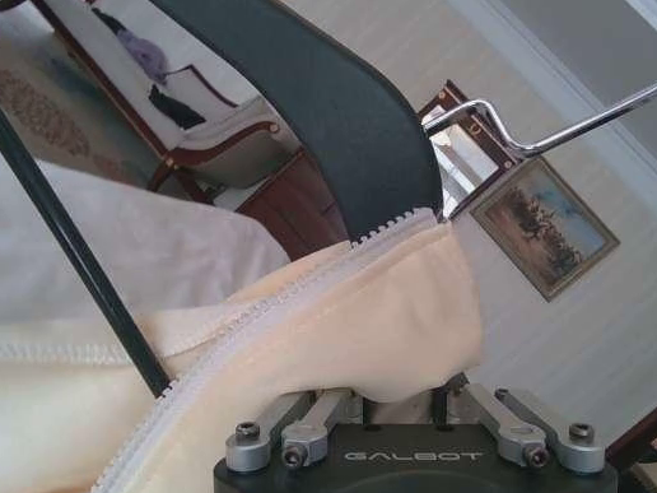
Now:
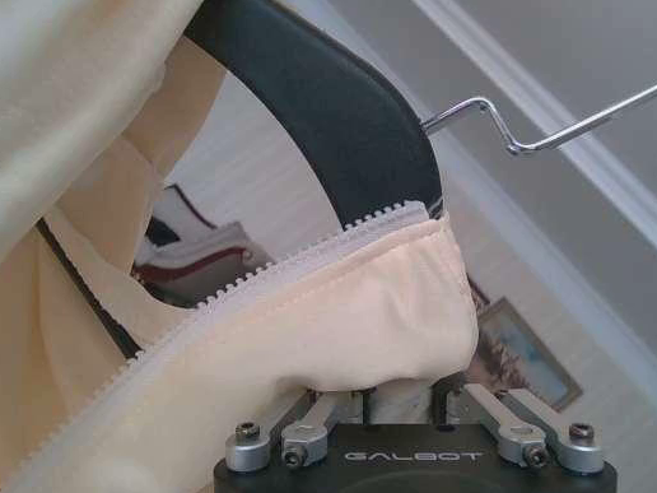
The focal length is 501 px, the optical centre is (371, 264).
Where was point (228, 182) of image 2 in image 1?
hidden
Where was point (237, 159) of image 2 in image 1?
hidden
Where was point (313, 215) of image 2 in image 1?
hidden
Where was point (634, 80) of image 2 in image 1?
out of view
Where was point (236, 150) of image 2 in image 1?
hidden
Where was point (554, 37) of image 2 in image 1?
out of view
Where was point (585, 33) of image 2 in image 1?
out of view
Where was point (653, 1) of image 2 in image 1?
out of view
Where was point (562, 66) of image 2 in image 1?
out of view
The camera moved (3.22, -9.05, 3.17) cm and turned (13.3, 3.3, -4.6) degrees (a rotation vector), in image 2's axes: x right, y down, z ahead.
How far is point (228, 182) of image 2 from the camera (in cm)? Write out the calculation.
Same point in image 1: hidden, so can't triangulate
Estimated depth ≈ 357.6 cm
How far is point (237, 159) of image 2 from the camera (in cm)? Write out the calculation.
Same point in image 1: hidden, so can't triangulate
Estimated depth ≈ 362.7 cm
